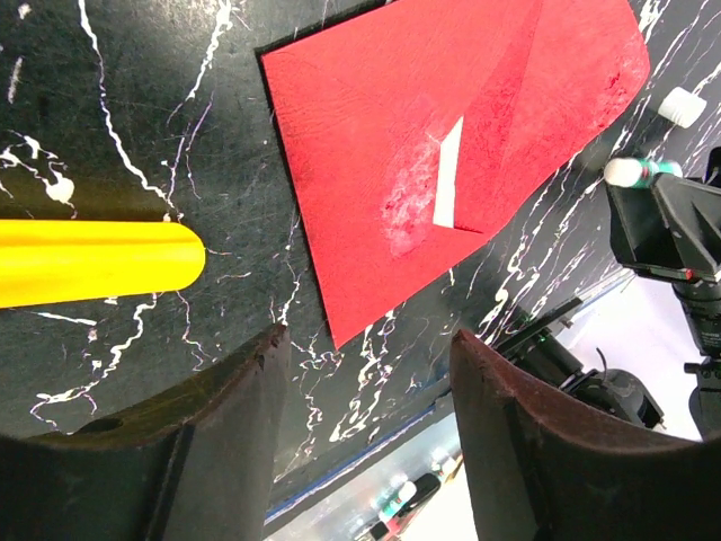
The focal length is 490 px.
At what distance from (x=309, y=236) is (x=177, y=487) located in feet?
0.390

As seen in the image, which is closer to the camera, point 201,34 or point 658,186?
point 201,34

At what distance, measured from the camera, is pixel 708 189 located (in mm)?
326

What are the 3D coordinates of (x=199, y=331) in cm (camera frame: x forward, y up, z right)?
(18.4, -2.3, -6.0)

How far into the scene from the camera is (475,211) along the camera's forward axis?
252 millimetres

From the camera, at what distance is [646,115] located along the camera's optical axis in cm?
32.0

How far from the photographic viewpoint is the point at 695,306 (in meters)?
0.388

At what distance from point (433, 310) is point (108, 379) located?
0.198 meters

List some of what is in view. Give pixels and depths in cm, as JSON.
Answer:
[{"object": "white letter", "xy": [448, 175], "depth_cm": 21.2}]

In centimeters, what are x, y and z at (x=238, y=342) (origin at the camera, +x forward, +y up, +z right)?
(20.3, -3.0, -5.0)

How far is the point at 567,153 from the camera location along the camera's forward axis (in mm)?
269

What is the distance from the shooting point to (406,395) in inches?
16.23

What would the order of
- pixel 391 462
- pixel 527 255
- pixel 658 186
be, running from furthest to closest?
pixel 391 462 > pixel 527 255 > pixel 658 186

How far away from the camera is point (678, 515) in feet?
0.133

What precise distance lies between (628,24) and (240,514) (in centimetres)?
24.6

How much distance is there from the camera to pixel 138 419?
3.12 inches

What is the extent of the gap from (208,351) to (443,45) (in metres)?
0.142

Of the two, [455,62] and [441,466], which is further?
[441,466]
